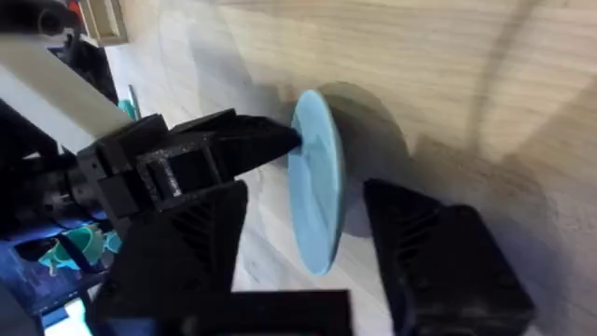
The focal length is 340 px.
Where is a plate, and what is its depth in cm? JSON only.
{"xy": [317, 195], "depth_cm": 22.7}
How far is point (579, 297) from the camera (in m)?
0.143
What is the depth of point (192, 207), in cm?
15.7
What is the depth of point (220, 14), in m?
0.287
